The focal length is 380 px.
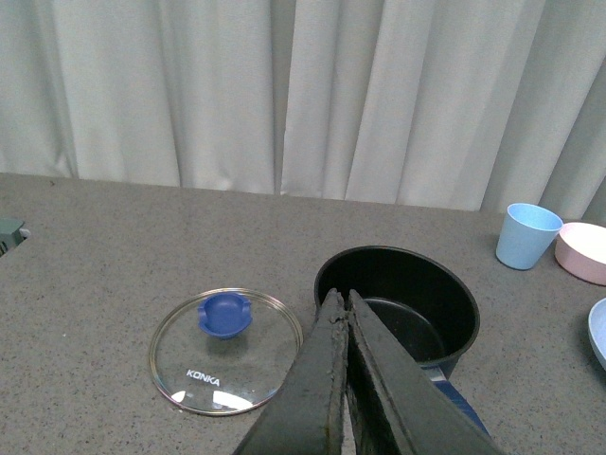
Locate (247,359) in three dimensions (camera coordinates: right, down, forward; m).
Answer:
(-0.060, 0.136, 0.409)

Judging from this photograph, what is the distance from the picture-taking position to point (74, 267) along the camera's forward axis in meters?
0.52

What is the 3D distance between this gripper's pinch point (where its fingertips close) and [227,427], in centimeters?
30.4

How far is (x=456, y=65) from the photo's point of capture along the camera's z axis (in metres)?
0.59

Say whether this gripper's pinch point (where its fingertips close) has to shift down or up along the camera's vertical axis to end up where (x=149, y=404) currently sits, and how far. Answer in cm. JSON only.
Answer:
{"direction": "down", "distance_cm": 14.5}

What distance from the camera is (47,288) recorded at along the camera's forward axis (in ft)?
1.58

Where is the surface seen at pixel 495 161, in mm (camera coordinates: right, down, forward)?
(362, -135, 703)

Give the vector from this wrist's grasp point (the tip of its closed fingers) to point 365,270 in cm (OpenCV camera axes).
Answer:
(6.7, 2.7, 36.6)

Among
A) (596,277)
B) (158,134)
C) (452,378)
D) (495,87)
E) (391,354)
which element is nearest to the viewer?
(391,354)

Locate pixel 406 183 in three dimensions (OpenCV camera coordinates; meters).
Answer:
(0.197, -0.095, 0.715)

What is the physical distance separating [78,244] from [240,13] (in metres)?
0.42

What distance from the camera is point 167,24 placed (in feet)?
1.93

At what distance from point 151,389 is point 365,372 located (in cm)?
36.5

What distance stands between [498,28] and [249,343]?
0.57 metres

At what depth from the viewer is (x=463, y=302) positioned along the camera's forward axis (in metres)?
0.40

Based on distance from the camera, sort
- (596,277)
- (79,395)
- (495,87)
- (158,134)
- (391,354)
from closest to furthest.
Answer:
(391,354)
(79,395)
(596,277)
(495,87)
(158,134)

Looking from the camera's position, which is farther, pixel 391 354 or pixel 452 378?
pixel 452 378

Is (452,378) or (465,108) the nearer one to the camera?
(452,378)

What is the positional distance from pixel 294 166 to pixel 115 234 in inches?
12.54

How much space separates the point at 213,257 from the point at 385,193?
0.35 meters

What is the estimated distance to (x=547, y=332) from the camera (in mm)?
478

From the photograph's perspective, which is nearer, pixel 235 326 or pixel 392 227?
pixel 235 326

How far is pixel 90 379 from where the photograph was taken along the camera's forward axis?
1.240 feet

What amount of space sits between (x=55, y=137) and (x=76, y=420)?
1.852ft

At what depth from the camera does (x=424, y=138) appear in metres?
0.66

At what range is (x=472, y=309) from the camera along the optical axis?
1.243 ft

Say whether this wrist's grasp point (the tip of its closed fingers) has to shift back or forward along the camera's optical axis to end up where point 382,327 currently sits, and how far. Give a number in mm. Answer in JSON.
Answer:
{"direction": "back", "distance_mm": 19}
